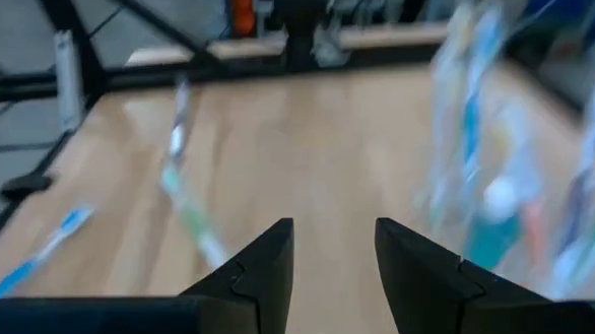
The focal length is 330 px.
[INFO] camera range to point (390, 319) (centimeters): 26.3
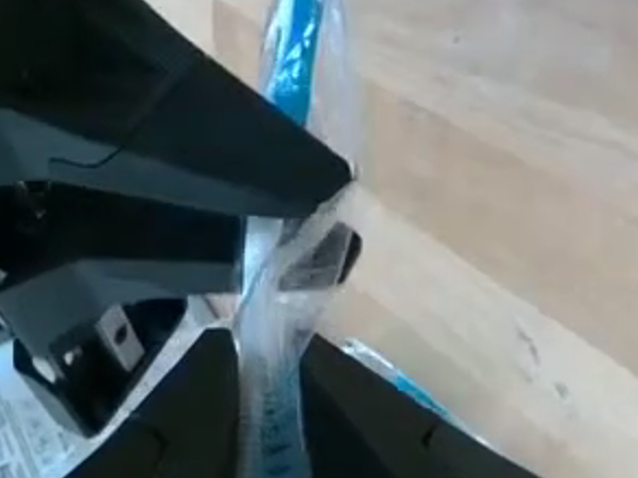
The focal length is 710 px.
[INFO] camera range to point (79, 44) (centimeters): 13.0
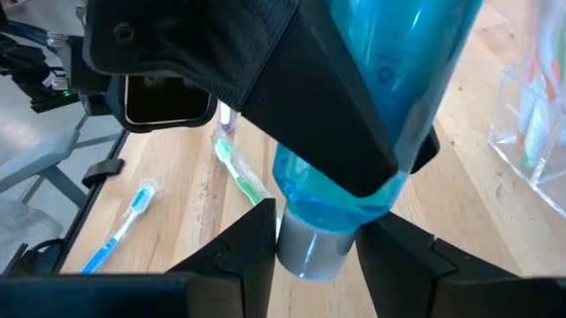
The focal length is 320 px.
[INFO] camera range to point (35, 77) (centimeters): 58.5
